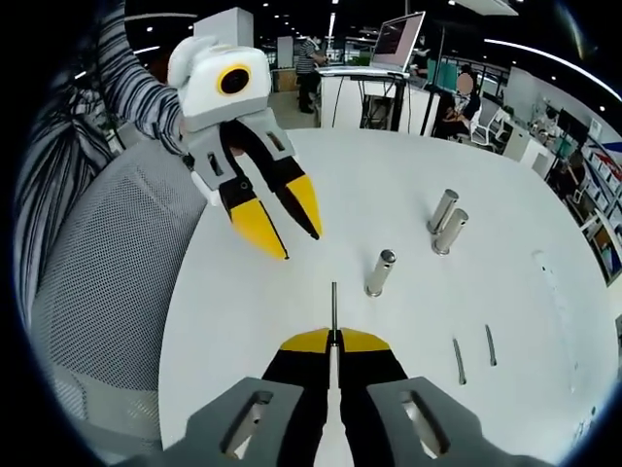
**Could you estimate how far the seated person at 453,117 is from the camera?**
~162.8 cm

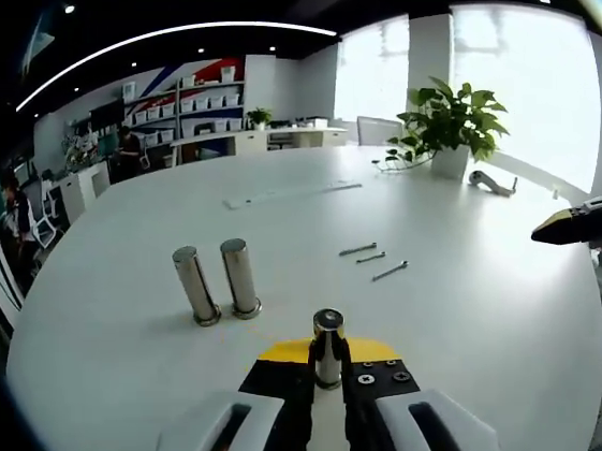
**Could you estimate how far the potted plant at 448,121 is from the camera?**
~55.6 cm

